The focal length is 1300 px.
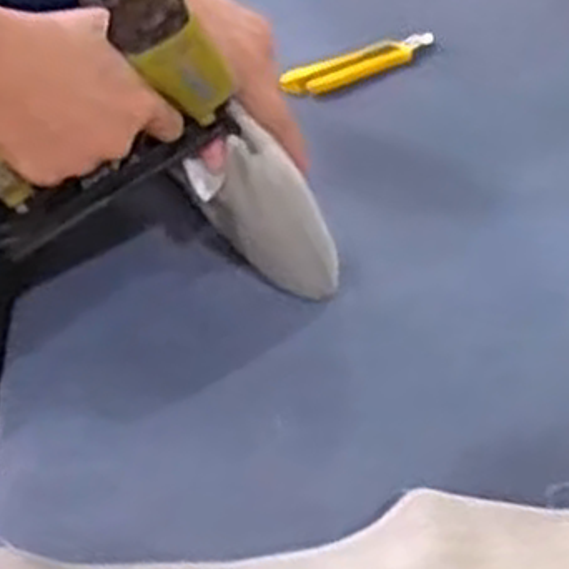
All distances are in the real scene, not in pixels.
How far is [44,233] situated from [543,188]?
17.20 inches

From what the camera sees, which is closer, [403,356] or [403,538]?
[403,538]

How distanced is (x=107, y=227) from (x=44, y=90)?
11.02 inches

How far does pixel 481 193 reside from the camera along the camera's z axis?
1087 millimetres

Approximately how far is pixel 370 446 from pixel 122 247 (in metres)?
0.264

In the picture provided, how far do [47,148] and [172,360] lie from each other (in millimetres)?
223

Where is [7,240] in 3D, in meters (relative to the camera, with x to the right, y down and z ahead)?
(-0.181, -0.029, 0.866)

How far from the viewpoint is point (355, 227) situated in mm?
1054

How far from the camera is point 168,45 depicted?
767mm

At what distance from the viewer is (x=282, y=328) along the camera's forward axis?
97.9 centimetres

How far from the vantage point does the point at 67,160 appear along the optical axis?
2.597 feet

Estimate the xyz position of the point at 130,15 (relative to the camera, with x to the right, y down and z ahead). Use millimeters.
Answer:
(-91, -159, 769)

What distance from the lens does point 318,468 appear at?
0.893 metres

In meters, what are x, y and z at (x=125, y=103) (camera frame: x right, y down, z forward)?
(-0.094, -0.108, 0.779)

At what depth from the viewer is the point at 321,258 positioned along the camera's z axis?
0.938 m

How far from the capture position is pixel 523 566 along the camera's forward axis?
71.8 centimetres

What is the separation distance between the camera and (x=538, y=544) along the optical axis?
733 mm

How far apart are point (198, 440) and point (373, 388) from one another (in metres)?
0.132

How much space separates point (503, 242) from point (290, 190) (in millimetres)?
231
